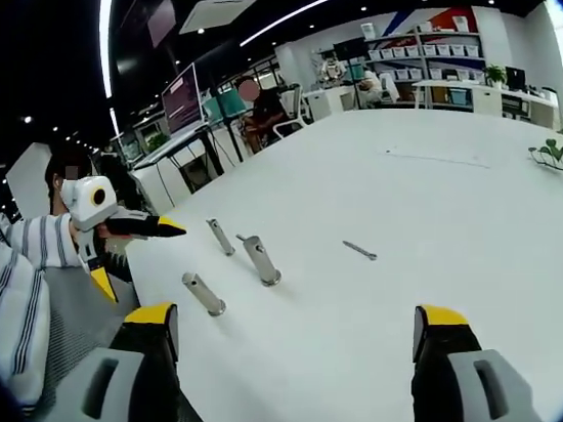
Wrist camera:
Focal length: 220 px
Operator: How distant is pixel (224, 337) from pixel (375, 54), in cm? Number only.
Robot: 591
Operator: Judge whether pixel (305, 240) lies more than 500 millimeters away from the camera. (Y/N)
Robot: N
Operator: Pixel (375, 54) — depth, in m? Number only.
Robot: 3.91
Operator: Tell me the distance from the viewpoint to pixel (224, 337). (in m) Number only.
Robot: 0.20
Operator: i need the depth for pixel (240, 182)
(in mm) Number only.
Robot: 584
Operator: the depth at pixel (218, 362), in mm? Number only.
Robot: 178
